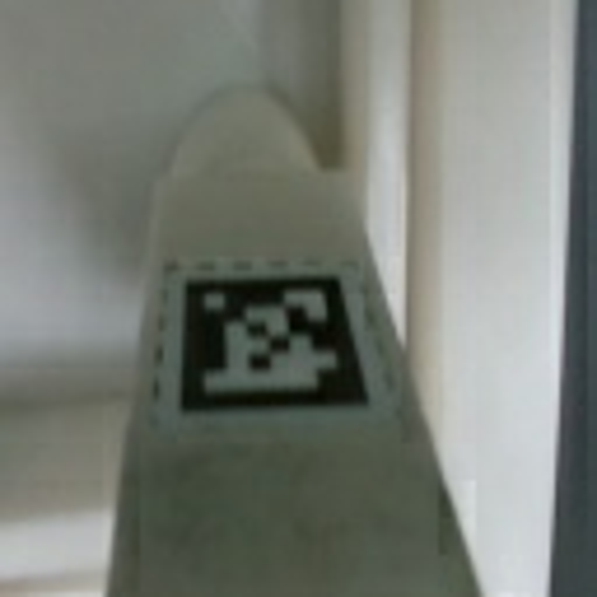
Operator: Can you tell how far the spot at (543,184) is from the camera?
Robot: 0.121 metres
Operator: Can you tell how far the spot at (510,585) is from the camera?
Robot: 0.137 metres
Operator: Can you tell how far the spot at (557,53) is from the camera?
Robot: 0.116 metres
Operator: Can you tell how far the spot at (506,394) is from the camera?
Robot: 0.128 metres
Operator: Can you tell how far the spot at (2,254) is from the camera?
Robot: 0.139 metres
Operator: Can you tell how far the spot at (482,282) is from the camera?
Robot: 0.123 metres
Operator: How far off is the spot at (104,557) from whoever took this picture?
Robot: 0.128 metres
